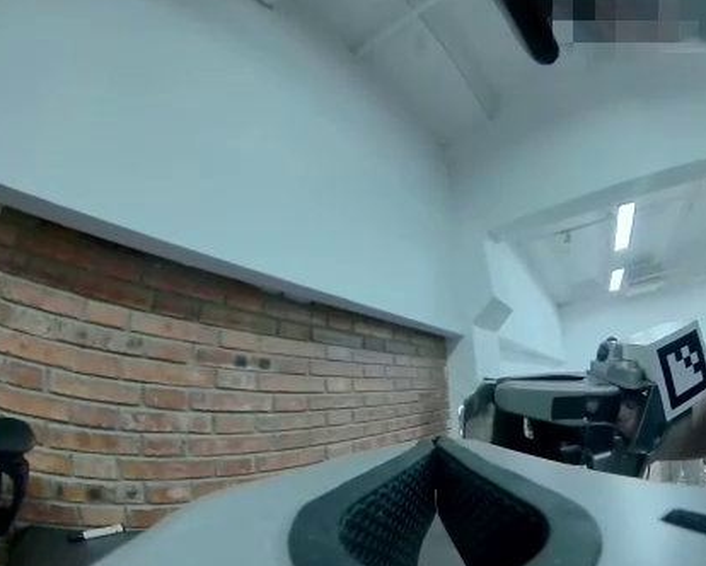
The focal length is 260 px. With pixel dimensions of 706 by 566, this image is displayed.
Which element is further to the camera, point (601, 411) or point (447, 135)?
point (447, 135)

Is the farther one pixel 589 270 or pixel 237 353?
pixel 589 270

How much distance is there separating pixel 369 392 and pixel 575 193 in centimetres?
154.3

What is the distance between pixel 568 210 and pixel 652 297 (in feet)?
18.878

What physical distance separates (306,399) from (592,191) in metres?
1.745

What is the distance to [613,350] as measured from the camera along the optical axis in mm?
154

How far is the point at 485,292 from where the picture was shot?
131.9 cm

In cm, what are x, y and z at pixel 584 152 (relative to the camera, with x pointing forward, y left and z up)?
(109.0, -133.2, 86.2)

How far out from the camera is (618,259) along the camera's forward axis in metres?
3.233

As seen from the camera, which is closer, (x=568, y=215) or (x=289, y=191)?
(x=289, y=191)

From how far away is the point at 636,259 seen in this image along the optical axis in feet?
10.336

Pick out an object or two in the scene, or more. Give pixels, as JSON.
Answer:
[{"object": "red-brown brick wall", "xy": [128, 369]}]

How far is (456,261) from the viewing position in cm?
153.0

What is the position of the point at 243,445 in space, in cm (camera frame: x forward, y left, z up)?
(63.1, 32.3, -43.0)

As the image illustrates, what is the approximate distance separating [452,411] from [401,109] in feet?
6.580

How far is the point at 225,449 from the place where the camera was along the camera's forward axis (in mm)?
602

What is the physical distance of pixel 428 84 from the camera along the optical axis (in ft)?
5.144

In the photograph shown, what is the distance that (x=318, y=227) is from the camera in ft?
2.899
